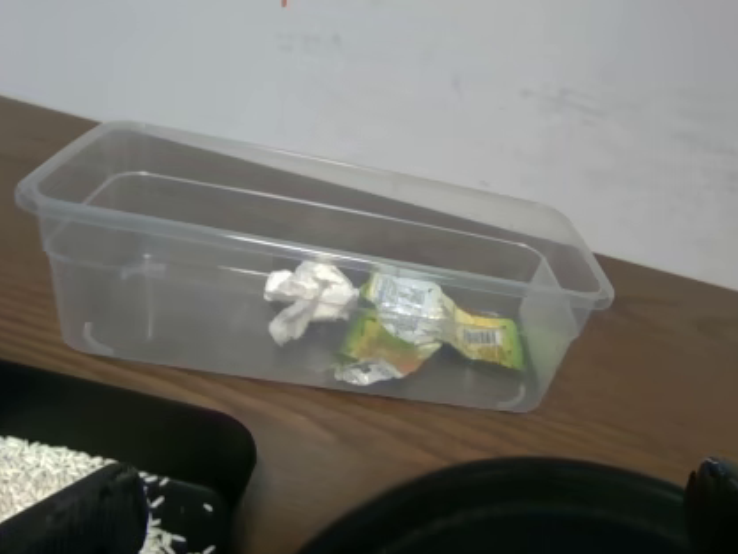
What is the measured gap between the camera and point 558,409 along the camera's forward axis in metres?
0.375

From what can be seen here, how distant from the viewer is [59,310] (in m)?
0.329

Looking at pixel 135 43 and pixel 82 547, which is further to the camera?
pixel 135 43

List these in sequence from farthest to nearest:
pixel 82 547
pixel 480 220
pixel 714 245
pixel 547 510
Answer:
pixel 714 245, pixel 480 220, pixel 547 510, pixel 82 547

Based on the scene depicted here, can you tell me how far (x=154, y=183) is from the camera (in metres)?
0.407

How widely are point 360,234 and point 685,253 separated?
372 mm

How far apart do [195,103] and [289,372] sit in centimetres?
37.9

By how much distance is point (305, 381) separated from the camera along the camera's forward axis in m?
0.345

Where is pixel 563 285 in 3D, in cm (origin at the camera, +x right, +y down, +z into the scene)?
(12.6, 0.6, 36.2)

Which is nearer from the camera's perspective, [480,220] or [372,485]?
[372,485]

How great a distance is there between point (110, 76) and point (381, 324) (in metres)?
0.463

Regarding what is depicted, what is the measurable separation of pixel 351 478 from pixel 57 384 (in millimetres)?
146

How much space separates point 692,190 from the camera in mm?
548

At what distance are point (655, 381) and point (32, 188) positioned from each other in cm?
42.2

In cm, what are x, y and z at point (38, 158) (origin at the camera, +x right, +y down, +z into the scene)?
(-29.6, -10.6, 54.4)

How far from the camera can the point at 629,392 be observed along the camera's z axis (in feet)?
1.324

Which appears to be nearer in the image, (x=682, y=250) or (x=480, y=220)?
(x=480, y=220)

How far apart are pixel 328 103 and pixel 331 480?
15.68 inches

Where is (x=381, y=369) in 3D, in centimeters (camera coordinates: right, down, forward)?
(0.8, 5.4, 33.7)

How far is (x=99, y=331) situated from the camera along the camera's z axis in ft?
1.093

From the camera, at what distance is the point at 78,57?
0.613 m

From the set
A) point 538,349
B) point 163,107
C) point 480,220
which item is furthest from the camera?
point 163,107

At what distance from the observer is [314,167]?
0.409 meters
